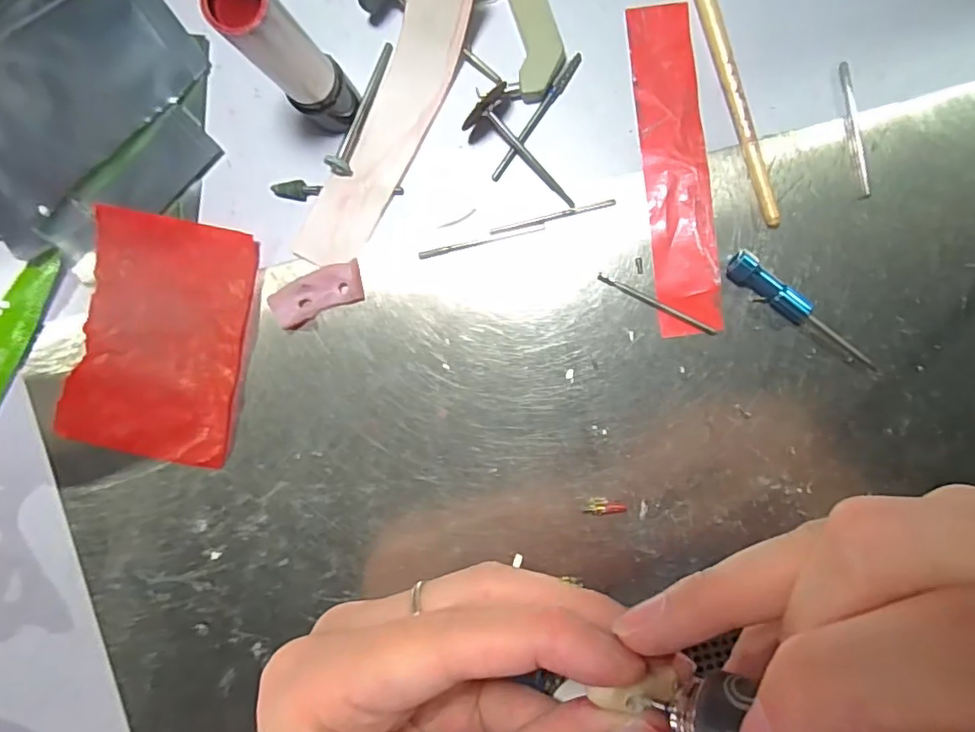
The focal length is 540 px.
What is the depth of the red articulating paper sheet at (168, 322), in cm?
18.6
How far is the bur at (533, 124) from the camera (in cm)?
18.2
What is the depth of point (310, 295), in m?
0.18
